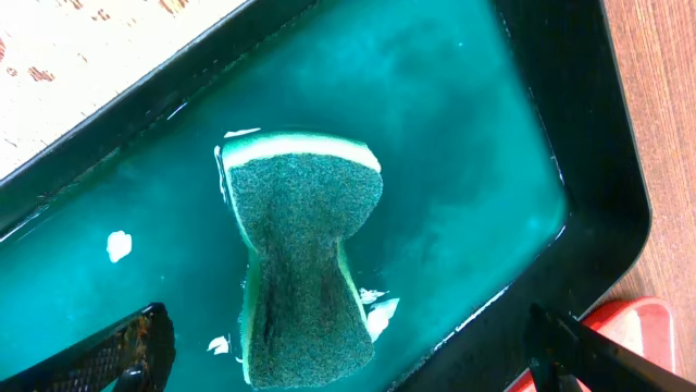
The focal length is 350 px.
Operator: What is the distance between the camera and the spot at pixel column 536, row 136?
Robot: 17.9 centimeters.
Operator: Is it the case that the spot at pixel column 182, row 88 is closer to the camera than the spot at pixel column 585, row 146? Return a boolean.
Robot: True
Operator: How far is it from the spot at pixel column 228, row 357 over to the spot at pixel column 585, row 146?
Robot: 18.9 centimeters.
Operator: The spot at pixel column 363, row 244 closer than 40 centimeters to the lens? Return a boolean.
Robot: True
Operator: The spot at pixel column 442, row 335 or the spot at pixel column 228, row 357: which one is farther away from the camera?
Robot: The spot at pixel column 442, row 335.
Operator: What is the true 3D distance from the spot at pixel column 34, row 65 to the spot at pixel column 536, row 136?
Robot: 20.4 centimeters.
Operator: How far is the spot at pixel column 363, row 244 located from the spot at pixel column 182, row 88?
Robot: 9.6 centimeters.
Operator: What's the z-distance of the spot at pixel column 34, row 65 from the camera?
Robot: 10.6 centimeters.
